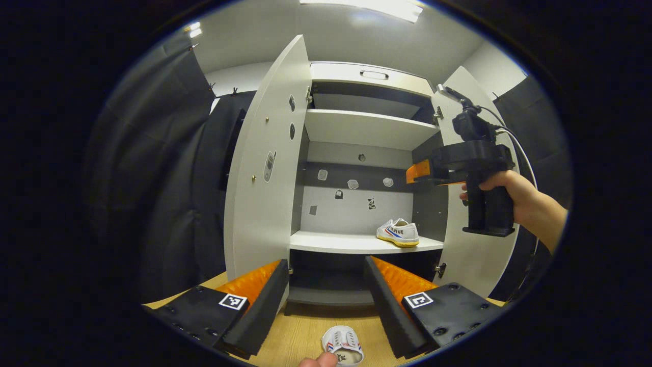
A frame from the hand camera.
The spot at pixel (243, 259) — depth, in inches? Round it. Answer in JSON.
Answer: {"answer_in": 7}
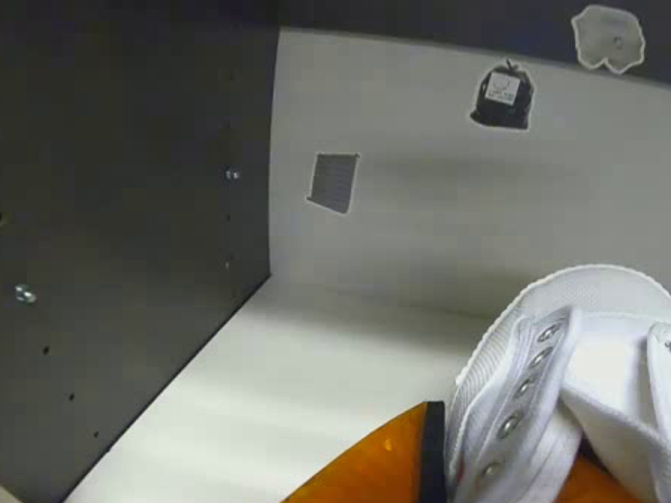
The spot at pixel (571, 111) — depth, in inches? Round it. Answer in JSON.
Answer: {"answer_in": 10}
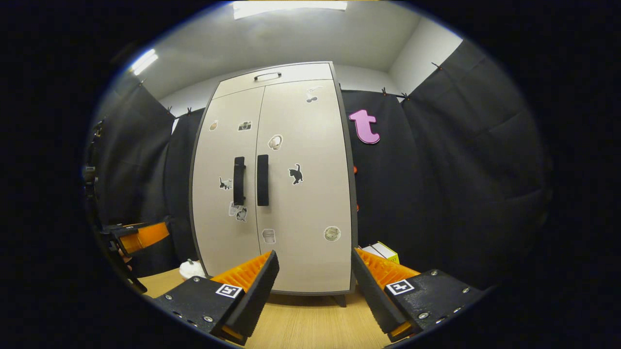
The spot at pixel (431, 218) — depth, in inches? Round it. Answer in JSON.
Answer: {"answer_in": 28}
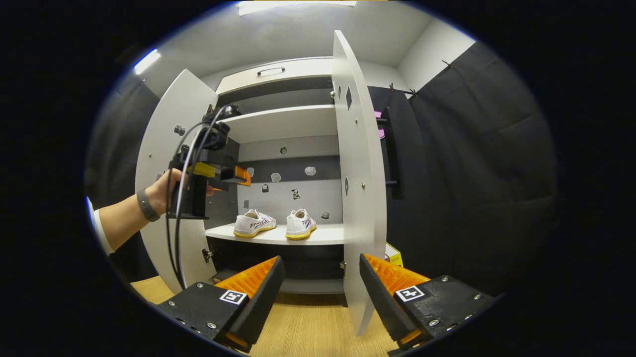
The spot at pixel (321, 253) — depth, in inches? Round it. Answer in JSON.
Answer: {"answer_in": 25}
